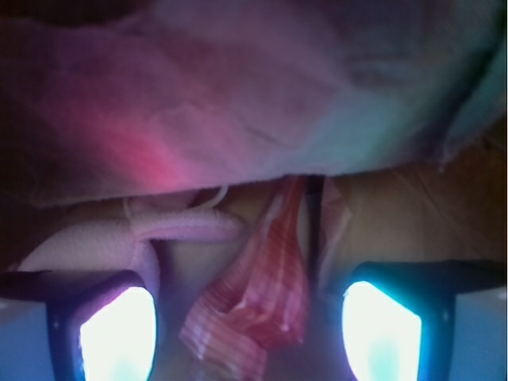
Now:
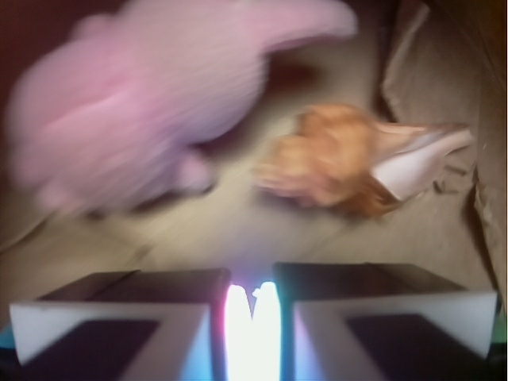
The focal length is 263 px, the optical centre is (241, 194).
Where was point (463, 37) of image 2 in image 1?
[399, 182]
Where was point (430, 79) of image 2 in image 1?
[368, 246]
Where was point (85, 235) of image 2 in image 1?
out of view
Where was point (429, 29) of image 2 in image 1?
[359, 185]
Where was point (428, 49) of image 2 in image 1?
[360, 210]
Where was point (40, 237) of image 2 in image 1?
out of view
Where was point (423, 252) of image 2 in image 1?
out of view
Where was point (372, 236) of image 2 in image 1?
out of view
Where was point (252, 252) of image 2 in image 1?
out of view
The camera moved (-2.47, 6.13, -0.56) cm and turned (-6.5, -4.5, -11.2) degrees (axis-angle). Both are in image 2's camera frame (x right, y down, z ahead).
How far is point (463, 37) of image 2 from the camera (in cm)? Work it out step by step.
Match in image 1: (399, 182)
Lens distortion: too large to triangulate
Depth: about 9.4 cm
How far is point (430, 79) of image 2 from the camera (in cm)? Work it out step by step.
Match in image 1: (368, 246)
Lens distortion: too large to triangulate
Depth: about 9.4 cm
